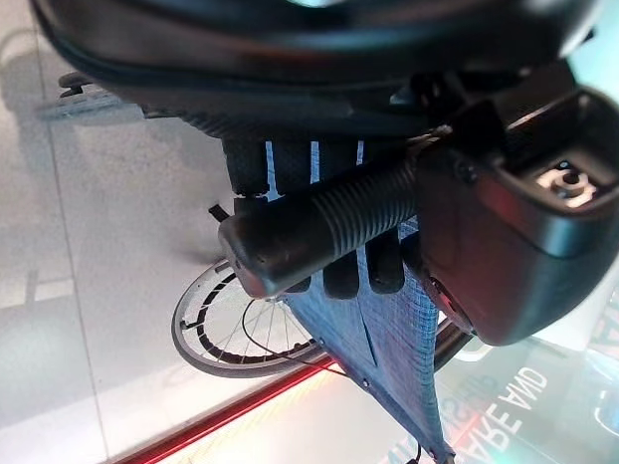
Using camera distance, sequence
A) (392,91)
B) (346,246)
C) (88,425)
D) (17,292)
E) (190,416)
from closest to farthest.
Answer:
1. (392,91)
2. (346,246)
3. (17,292)
4. (88,425)
5. (190,416)

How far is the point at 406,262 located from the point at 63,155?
2.420 ft

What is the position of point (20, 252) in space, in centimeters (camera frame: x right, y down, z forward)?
(-57.2, 4.1, 60.9)

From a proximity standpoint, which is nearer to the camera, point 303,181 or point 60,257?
point 303,181

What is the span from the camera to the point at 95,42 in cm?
4.7

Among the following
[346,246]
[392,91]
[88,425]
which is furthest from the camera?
[88,425]

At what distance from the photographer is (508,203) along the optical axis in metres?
0.053

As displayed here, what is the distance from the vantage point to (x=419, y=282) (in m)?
0.103

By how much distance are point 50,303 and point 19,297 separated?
0.054m

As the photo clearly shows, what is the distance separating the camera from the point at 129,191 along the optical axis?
70.1 centimetres

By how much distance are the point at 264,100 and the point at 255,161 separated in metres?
0.042

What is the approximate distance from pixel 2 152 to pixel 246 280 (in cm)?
72.9

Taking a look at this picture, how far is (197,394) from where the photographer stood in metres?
0.990

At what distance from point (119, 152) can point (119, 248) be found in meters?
0.218

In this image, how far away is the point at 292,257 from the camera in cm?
7.4

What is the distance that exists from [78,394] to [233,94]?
1.002 meters

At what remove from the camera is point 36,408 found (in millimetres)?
707

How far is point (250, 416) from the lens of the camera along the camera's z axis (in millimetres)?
1161

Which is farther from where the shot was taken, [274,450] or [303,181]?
[274,450]

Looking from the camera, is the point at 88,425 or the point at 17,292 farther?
the point at 88,425

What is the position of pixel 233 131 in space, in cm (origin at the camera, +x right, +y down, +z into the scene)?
(-1.9, -2.5, 7.7)

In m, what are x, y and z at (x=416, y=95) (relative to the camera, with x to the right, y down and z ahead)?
(0.023, -0.029, 0.063)

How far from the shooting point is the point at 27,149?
573mm
